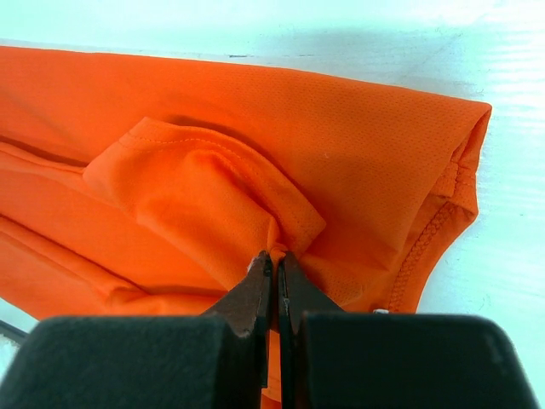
Subtracting the depth of the surface at <167, 354> from that of the surface at <446, 46> gives 9.4 centimetres.
Subtracting the depth of the surface at <315, 302> from that of the surface at <521, 343> gives 6.2 centimetres.
The vector from the surface at <196, 159> to the surface at <167, 354> has a length of 14.7 centimetres.
Between the surface at <196, 159> and the surface at <405, 235>, the greater distance from the camera belongs to the surface at <196, 159>.
The surface at <244, 22> is at a depth of 15.6 centimetres.
distance from the surface at <446, 46> to the surface at <315, 302> is roughly 11.0 centimetres
distance from the surface at <244, 22> to the surface at <405, 235> is roughly 12.2 centimetres
